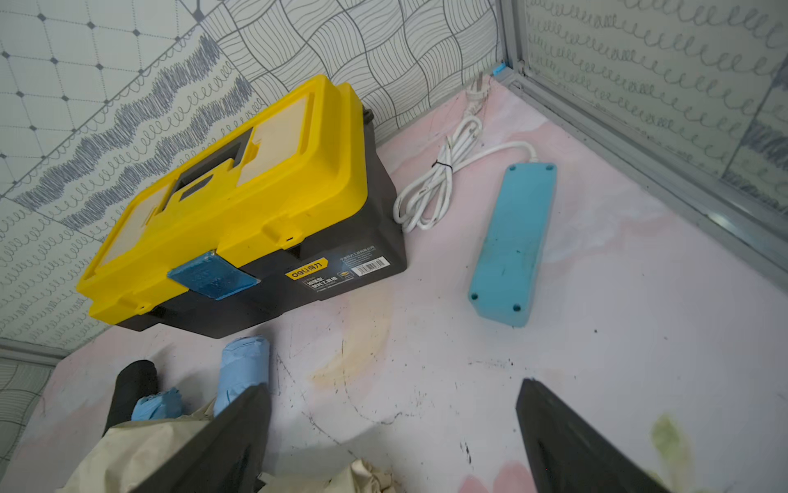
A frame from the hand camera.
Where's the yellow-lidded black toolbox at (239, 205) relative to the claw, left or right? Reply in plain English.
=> Confirmed: left.
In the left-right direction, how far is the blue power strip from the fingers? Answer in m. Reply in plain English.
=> 0.116 m to the right to line up with the blue power strip.
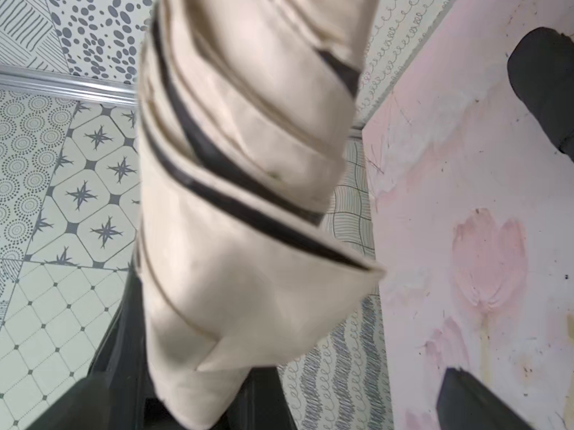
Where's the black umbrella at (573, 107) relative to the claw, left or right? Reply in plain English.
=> Confirmed: right.
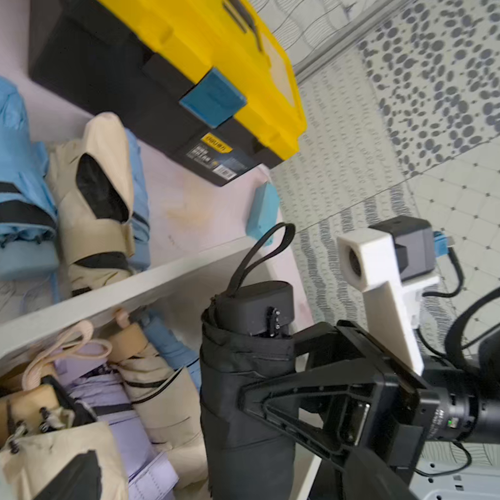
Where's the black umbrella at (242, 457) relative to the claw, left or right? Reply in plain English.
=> Confirmed: right.
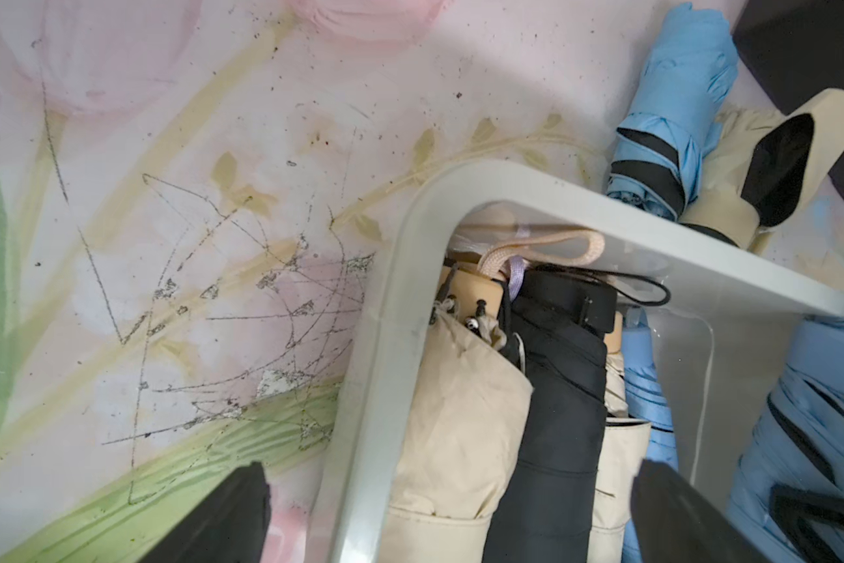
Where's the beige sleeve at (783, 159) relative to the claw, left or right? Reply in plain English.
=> Confirmed: right.
